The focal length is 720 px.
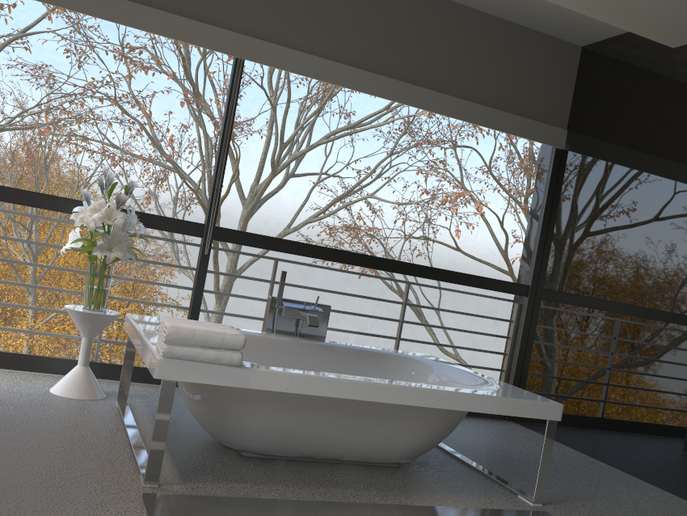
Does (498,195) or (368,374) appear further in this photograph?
(498,195)

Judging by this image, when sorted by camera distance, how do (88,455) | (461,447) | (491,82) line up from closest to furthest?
1. (88,455)
2. (461,447)
3. (491,82)

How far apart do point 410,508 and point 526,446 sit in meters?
2.00

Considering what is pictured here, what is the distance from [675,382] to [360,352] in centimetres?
190

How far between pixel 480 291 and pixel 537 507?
4158mm

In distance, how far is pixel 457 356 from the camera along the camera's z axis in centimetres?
2040

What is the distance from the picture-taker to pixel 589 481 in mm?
4134

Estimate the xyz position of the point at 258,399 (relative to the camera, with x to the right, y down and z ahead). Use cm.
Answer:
(-38, 63, 314)

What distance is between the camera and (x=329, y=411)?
10.7ft

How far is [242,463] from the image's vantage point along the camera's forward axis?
10.7 feet

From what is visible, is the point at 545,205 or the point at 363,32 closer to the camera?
the point at 363,32

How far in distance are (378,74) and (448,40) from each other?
0.62 meters

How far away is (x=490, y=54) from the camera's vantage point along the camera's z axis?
537 centimetres

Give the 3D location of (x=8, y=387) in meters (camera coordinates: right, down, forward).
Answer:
(-1.83, 0.70, 3.88)

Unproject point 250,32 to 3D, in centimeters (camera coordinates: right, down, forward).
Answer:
(-60, -147, 469)

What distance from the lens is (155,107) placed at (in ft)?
20.8

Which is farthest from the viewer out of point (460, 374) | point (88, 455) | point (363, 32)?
point (363, 32)

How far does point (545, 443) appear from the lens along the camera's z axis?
3443mm

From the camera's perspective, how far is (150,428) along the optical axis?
358cm

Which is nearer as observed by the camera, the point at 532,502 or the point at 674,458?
the point at 532,502

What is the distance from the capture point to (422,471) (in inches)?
146

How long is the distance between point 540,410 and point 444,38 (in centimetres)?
295

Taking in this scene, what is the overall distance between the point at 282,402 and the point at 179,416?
39.2 inches
